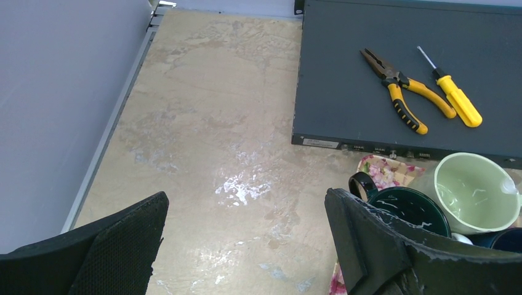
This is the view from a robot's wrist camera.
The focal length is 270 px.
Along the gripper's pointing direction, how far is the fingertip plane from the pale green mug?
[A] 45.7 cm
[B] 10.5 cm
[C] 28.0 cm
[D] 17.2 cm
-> B
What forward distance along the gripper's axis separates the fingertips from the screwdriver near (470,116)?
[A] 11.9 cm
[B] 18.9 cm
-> B
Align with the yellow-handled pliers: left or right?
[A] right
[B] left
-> A
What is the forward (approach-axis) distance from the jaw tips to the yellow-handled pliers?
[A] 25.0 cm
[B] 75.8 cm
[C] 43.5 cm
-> A
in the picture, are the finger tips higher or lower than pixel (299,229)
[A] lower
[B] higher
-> B
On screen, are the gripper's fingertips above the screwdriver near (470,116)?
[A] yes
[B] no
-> B
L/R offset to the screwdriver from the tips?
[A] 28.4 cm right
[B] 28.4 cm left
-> A
